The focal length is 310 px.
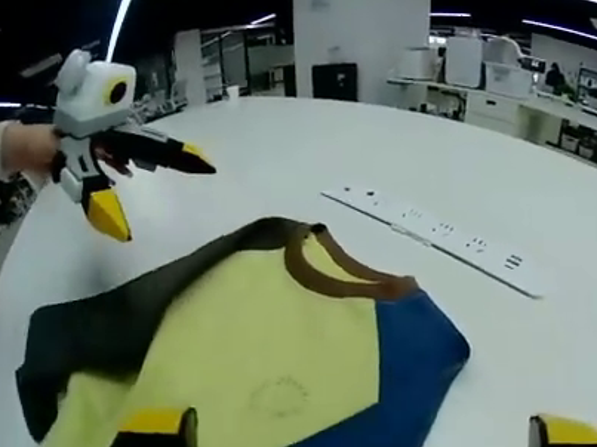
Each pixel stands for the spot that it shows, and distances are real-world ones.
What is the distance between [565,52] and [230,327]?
6614 mm

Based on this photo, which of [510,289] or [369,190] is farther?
[369,190]

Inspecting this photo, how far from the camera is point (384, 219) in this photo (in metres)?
0.34

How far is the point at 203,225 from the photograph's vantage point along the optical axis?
1.247 ft

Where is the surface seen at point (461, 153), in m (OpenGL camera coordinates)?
(0.307, 0.147, -0.541)

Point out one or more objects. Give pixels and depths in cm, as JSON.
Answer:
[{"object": "power strip", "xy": [439, 236], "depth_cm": 30.2}, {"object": "shirt", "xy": [268, 394], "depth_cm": 16.8}]

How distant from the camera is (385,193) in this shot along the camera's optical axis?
1.314 feet

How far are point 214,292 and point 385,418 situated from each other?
176 millimetres

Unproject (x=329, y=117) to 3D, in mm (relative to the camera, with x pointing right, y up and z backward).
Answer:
(80, 310, -876)

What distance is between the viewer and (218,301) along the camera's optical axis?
0.819ft

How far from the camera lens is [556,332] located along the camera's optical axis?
0.560 feet

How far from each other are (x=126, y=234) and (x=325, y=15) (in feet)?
10.03

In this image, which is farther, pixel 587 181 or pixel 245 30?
pixel 245 30

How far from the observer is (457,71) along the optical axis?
1872 millimetres

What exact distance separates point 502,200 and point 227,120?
3.052ft

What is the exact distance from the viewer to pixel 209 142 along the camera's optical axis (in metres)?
0.78

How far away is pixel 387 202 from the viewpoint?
37.8cm
